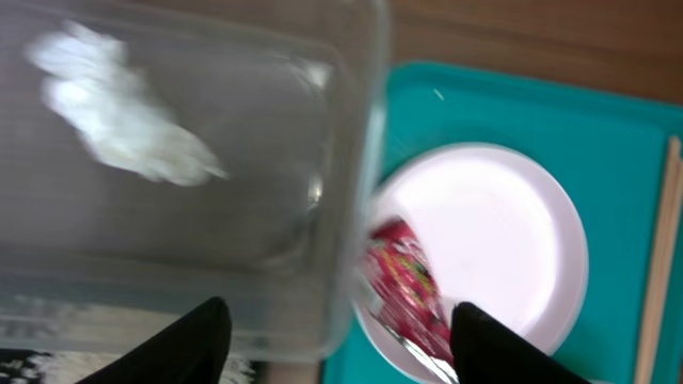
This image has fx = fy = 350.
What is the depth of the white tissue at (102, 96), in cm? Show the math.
Physical size ~ 12.9 cm
Opposite edges: (51, 33), (173, 183)
Apparent size = sqrt((173 - 51)**2 + (183 - 33)**2) = 193 px
Distance = focal length * physical size / apparent size = 350 * 12.9 / 193 = 23.4 cm
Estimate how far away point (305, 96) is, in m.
0.259
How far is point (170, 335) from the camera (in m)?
0.069
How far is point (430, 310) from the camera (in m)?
0.263
